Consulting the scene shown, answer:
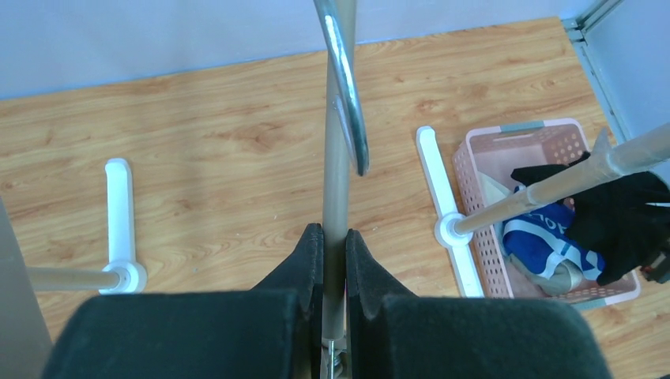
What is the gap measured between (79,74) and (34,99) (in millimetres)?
93

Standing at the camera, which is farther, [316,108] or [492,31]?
[492,31]

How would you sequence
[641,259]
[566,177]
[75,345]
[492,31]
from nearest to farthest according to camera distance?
[75,345] → [566,177] → [641,259] → [492,31]

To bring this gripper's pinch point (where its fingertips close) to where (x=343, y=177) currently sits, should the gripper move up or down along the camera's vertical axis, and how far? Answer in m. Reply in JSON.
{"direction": "up", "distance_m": 0.025}

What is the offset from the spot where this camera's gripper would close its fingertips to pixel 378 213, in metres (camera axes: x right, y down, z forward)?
(0.064, 0.016, 0.426)

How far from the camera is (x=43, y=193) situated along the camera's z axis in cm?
52.5

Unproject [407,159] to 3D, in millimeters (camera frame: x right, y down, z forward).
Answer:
(117, -59, 605)

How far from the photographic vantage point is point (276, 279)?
90 millimetres

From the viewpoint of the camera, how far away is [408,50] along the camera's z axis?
2.179 ft

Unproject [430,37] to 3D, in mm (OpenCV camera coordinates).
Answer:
(178, -311, 678)

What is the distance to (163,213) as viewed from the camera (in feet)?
1.764

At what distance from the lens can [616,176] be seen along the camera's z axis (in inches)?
9.48

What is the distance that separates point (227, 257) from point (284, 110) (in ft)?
0.882

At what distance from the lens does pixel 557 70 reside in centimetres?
69.1

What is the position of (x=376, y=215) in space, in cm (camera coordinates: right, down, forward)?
(6.0, 3.7, 57.4)

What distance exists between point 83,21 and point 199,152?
229 millimetres

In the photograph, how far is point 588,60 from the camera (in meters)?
0.737

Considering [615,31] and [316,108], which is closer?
[316,108]

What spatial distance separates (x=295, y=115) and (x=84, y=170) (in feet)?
1.151

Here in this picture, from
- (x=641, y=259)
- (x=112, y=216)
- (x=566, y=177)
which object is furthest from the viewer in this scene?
(x=112, y=216)

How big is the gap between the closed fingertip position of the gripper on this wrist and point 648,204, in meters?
0.432

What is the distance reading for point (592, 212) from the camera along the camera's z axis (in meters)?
0.449

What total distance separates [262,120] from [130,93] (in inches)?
9.04

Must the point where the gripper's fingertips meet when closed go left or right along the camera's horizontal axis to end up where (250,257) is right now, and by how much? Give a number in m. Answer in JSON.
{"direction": "left", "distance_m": 0.141}

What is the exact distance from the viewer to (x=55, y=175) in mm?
534

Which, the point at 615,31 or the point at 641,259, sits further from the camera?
the point at 615,31

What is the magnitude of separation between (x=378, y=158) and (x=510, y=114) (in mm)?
279
